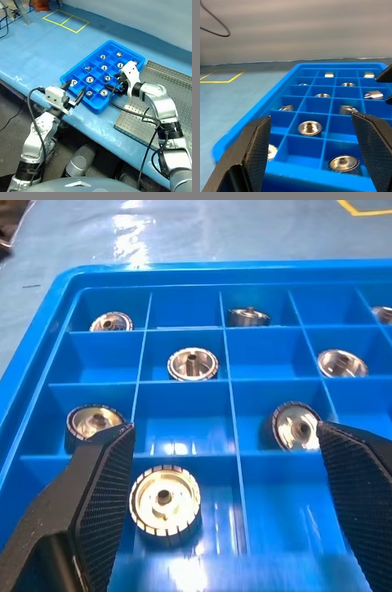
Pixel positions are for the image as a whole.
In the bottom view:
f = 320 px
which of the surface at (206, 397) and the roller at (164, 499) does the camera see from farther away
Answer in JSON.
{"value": "surface at (206, 397)"}
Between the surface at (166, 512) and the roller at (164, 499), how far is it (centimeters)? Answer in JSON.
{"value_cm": 0.6}
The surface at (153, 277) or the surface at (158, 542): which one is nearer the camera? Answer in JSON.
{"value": "surface at (158, 542)"}
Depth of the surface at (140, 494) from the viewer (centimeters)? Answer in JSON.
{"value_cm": 14.8}
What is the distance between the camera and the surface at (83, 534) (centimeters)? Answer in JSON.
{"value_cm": 6.3}
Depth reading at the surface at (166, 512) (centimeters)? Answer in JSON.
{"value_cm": 14.4}
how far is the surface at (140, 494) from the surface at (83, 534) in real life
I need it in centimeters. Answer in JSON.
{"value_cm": 8.7}
